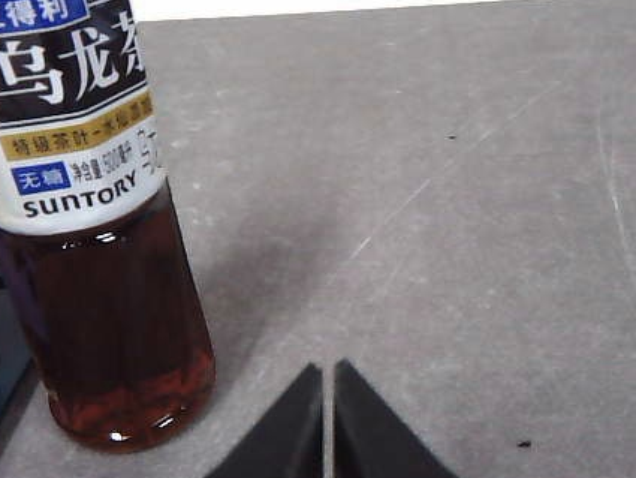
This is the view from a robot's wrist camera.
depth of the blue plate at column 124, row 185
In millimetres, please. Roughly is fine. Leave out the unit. Blue plate not found
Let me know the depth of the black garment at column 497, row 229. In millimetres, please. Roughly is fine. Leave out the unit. Not in the image
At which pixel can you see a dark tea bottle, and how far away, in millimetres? column 75, row 165, 184 millimetres
